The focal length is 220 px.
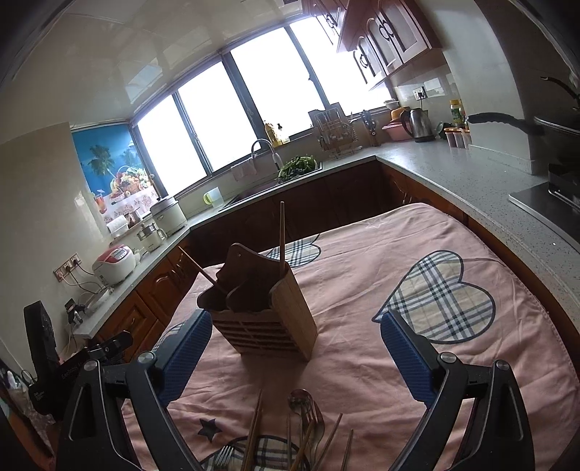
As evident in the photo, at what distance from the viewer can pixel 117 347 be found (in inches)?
6.32

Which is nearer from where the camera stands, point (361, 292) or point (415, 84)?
point (361, 292)

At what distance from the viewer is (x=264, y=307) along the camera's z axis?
0.313 metres

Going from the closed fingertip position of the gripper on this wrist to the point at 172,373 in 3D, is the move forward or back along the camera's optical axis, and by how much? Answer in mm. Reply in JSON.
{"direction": "back", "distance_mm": 62}

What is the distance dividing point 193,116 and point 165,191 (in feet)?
3.062

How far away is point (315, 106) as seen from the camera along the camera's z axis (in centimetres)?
173.3

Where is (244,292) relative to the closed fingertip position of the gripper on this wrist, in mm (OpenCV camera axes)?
(-73, 26, 183)

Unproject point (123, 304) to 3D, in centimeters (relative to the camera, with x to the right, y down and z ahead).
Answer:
(-90.1, 29.6, 89.0)

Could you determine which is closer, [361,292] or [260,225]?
[361,292]

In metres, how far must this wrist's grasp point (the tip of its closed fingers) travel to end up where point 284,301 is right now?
0.155

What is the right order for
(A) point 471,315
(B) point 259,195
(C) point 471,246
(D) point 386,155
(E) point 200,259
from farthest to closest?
(E) point 200,259 > (B) point 259,195 > (D) point 386,155 > (C) point 471,246 > (A) point 471,315

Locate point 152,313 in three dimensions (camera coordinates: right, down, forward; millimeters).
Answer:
(-825, 376, 1063)

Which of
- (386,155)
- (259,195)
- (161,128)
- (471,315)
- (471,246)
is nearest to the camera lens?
(471,315)

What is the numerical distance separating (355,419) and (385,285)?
0.804 ft

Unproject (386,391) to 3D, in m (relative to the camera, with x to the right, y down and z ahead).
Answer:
(0.112, 0.175, 0.215)

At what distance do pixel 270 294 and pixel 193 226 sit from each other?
1.537 m

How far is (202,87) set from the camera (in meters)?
1.698

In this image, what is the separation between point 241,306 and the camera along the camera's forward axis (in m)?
0.302

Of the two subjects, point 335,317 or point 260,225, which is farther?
point 260,225

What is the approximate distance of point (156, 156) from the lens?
2.077 metres

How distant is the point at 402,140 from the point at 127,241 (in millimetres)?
2337

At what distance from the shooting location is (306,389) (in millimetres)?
264

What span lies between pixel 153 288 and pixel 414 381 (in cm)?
139.8

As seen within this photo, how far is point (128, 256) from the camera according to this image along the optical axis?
114.6 cm

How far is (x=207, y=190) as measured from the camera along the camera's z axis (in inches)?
79.51

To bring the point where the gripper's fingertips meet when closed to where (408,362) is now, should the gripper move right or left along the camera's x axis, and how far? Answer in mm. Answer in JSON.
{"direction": "right", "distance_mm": 47}

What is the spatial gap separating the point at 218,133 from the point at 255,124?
40.8 cm
